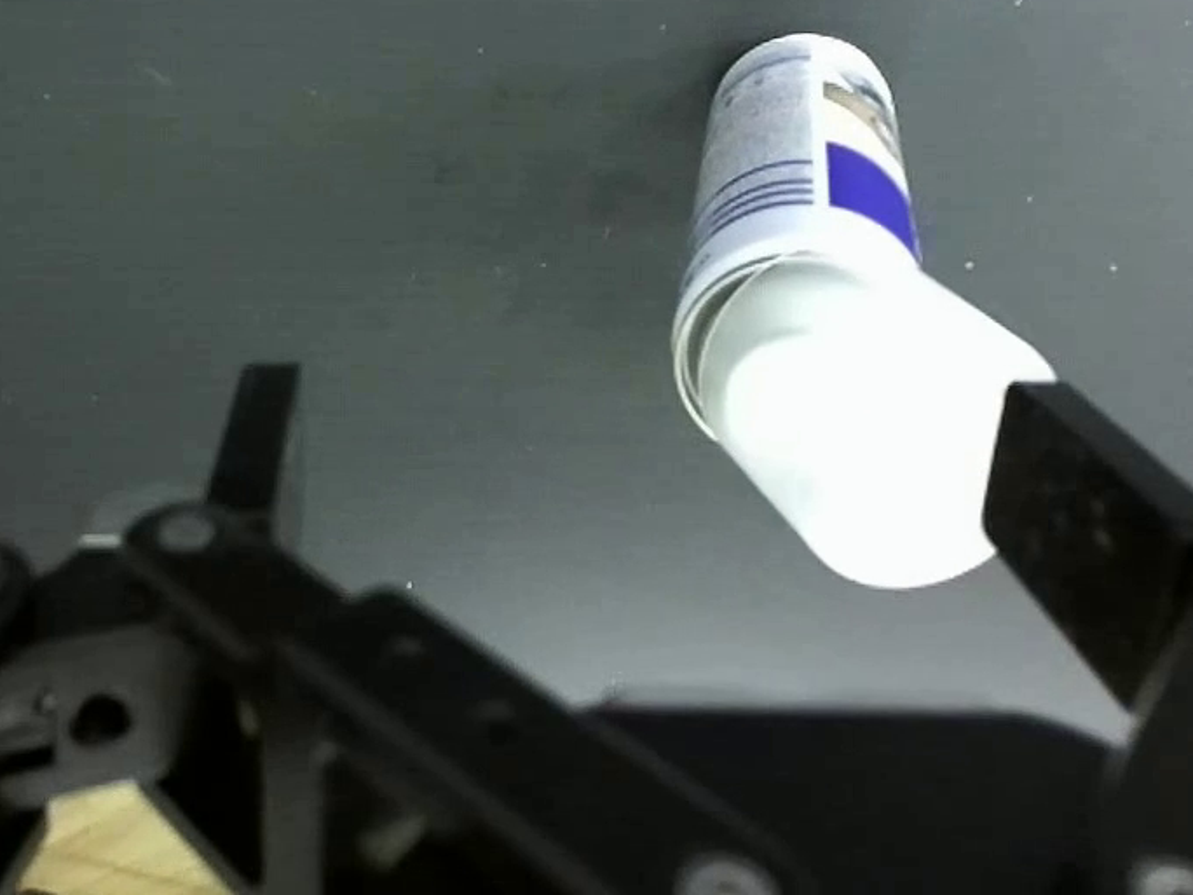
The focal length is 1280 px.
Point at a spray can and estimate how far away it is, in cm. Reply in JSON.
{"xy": [845, 365], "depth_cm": 26.6}
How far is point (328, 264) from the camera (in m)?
0.528
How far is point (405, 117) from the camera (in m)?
0.488
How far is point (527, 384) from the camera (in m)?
0.531
